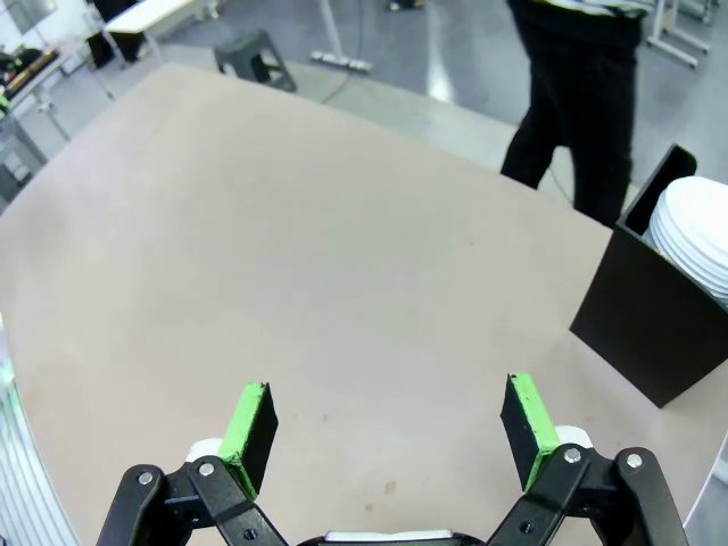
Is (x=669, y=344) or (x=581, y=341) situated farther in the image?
(x=581, y=341)

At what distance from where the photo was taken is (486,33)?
2.145 meters

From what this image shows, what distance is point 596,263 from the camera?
342 millimetres

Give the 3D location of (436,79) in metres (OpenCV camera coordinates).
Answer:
(0.371, -1.052, 1.932)

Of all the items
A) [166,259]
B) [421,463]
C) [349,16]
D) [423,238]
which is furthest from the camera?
[349,16]

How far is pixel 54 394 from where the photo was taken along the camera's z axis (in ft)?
1.290

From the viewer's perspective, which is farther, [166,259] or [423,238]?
[166,259]

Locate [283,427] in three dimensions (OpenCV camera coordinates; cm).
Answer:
(-6.7, 11.9, 32.6)

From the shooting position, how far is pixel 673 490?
0.738 feet

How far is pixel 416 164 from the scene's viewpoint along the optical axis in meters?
0.451

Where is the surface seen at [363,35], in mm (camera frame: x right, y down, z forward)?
(-5, -1618, 2373)

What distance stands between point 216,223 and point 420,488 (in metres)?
0.366

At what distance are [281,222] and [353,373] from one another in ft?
0.643

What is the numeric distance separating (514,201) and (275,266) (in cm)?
25.3

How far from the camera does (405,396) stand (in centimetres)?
32.0

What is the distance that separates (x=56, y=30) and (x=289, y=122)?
6.073m

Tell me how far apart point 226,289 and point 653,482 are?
0.404 metres

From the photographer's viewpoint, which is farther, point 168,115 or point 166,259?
point 168,115

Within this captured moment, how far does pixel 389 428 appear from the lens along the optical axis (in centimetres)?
30.9

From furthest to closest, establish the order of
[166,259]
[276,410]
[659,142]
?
[659,142]
[166,259]
[276,410]

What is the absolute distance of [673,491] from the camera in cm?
22.5

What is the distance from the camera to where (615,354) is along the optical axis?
0.901 feet

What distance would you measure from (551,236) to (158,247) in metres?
0.449
